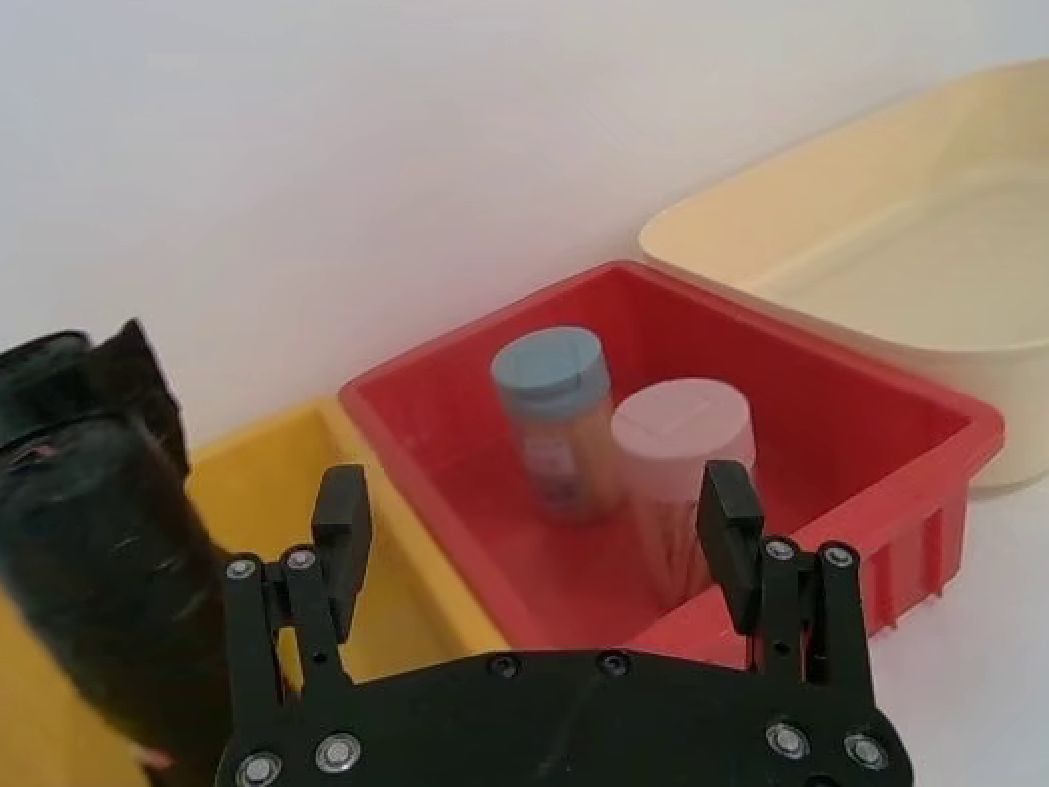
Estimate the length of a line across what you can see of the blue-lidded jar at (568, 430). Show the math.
Actual size ≈ 8.9 cm
Endpoints: (538, 331), (595, 517)
Size in the image = √((595 - 538)² + (517 - 331)²) = 195 px
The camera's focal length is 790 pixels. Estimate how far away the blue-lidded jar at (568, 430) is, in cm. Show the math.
Distance = focal length × actual size / size in the image = 790 × 8.9 / 195 = 36.1 cm
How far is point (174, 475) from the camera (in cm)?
20.7
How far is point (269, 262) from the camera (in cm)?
41.2
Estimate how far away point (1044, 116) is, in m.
0.54
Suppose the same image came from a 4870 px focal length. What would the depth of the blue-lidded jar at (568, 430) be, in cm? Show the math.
Distance = focal length × actual size / size in the image = 4870 × 8.9 / 195 = 222.3 cm
